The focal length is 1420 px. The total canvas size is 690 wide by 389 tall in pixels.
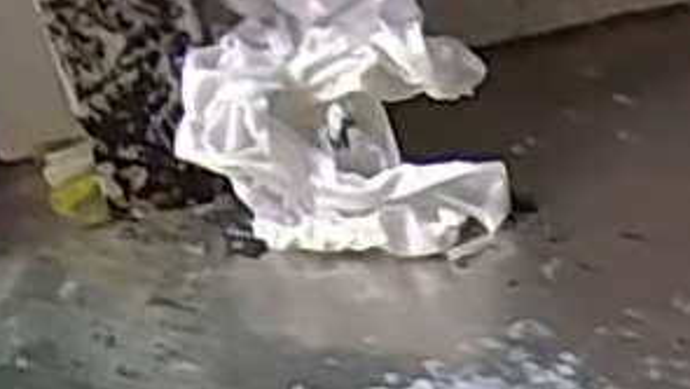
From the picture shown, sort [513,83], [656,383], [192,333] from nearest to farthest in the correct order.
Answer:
[656,383] → [192,333] → [513,83]

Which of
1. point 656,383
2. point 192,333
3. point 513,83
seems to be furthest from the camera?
point 513,83

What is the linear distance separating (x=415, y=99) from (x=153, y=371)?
10.4cm

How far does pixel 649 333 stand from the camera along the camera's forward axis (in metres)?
0.340

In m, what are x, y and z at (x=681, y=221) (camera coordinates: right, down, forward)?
(0.090, 0.007, 0.373)

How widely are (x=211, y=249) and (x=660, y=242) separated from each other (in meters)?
0.122

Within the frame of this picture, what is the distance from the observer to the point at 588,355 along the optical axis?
1.105 ft

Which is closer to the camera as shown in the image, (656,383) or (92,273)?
(656,383)

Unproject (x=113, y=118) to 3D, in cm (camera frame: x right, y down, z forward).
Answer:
(-6.3, -2.1, 39.8)

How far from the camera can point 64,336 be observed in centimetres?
37.6

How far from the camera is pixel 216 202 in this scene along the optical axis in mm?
407

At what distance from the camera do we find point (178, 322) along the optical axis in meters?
0.374

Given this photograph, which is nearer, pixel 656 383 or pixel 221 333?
pixel 656 383

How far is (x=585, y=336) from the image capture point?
34.4 centimetres

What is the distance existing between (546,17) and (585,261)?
0.365 ft

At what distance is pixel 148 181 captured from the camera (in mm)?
408

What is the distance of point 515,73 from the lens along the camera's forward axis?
43.7 cm

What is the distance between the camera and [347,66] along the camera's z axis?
0.379m

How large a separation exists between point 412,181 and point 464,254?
0.078 feet

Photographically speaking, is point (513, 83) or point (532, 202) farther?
point (513, 83)

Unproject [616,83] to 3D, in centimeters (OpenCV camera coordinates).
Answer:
(8.3, -3.4, 43.0)

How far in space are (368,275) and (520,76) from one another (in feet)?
0.300

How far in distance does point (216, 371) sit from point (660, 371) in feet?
0.361
